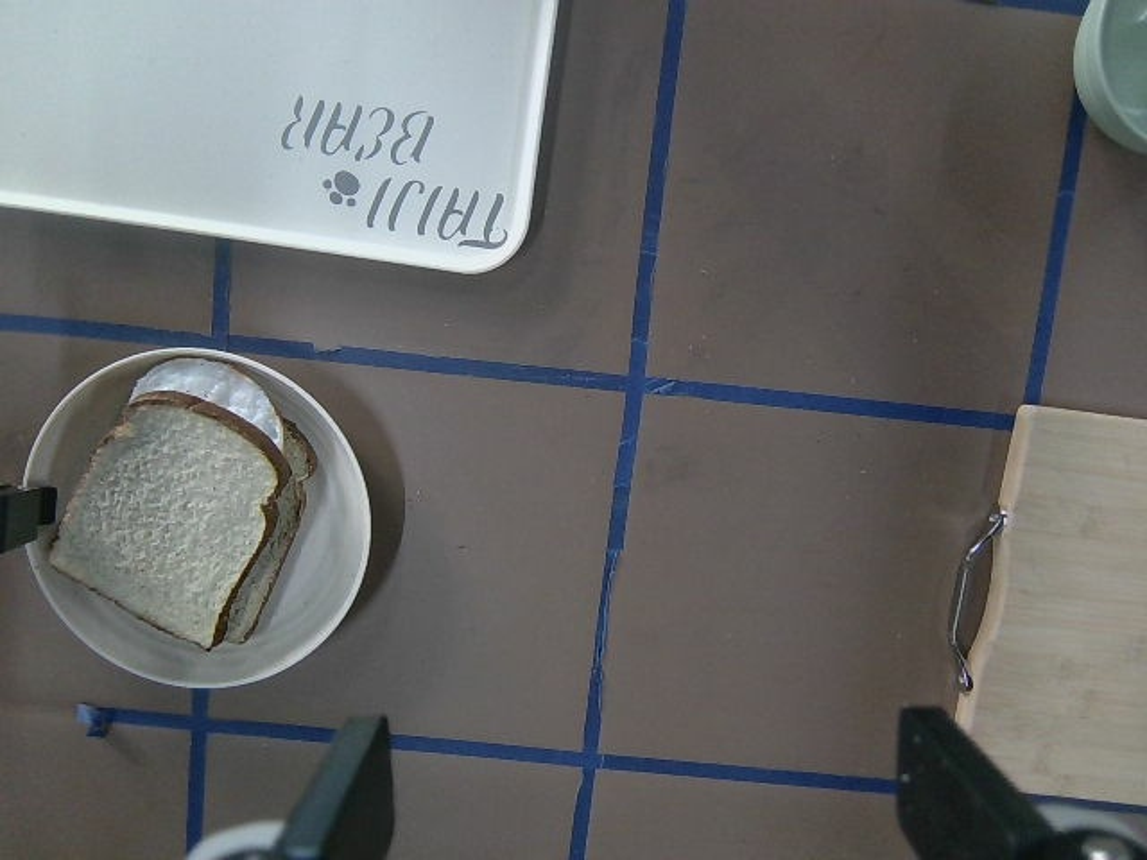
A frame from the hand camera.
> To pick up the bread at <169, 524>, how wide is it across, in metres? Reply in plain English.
Close to 0.114 metres.
